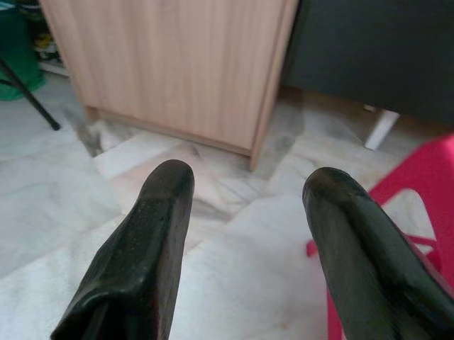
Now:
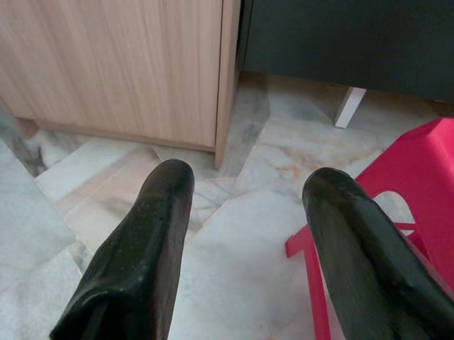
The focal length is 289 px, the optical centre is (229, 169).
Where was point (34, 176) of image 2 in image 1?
[92, 156]
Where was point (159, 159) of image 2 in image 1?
[200, 156]
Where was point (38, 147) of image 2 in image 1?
[97, 133]
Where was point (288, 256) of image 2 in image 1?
[308, 256]
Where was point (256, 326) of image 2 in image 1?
[272, 312]
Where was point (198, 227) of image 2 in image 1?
[228, 218]
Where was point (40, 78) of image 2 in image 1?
[114, 74]
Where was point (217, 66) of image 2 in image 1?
[266, 77]
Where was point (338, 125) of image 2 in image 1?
[367, 146]
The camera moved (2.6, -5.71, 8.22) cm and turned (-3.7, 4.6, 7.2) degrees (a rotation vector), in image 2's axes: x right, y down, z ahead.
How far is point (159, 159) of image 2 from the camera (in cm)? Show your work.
Match in image 1: (200, 156)
Lens distortion: small
Corrected for the turn = (200, 156) rotated by (3.7, -4.6, -7.2) degrees = (174, 142)
Parallax in y = 142 − 159 = -17 px
Pixels from centre = 142 − 169 = -27 px
Depth = (focal length × move down − pixels from centre × move ahead) / parallax = (289 × (-5.71) − (-27) × 8.22) / (-17) = (-1650.19 − (-221.94)) / (-17) = -1428.25 / (-17) = 84.0 cm
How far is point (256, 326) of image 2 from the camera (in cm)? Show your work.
Match in image 1: (272, 312)
Lens distortion: small
Corrected for the turn = (272, 312) rotated by (3.7, -4.6, -7.2) degrees = (263, 283)
Parallax in y = 283 − 326 = -43 px
Pixels from centre = 283 − 169 = 114 px
Depth = (focal length × move down − pixels from centre × move ahead) / parallax = (289 × (-5.71) − 114 × 8.22) / (-43) = (-1650.19 − 937.08) / (-43) = -2587.27 / (-43) = 60.2 cm
